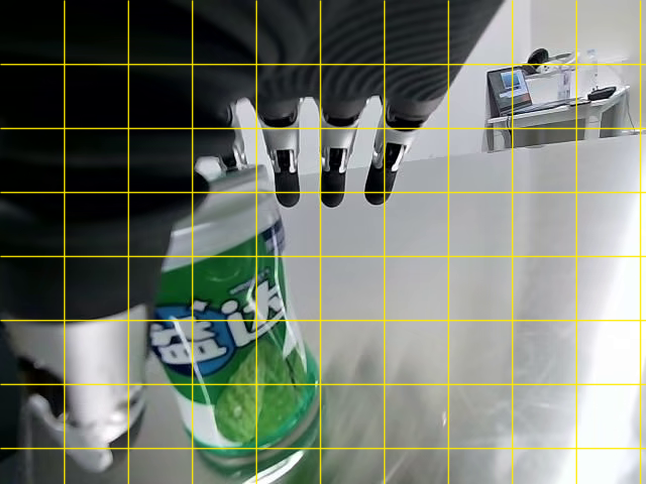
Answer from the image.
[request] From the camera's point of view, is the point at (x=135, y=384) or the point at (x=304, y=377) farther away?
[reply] the point at (x=304, y=377)
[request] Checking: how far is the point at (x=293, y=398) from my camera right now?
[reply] 0.090 m
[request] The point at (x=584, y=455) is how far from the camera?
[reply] 0.082 m
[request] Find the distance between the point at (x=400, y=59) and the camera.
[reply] 0.064 m
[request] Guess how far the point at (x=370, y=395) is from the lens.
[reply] 0.115 m
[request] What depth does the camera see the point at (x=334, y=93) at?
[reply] 0.071 m
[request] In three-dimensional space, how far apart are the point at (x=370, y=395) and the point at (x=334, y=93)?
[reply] 0.098 m
